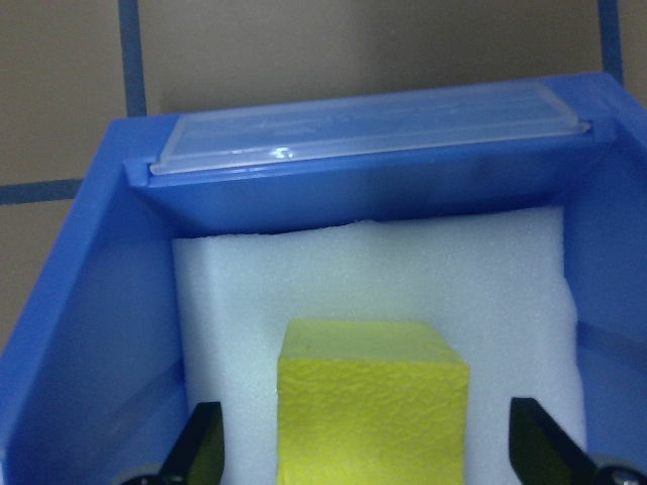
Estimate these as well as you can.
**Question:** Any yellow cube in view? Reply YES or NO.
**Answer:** YES.

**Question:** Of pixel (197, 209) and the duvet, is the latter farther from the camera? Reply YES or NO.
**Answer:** I can't find the duvet in this picture.

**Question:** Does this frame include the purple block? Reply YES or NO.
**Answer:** NO.

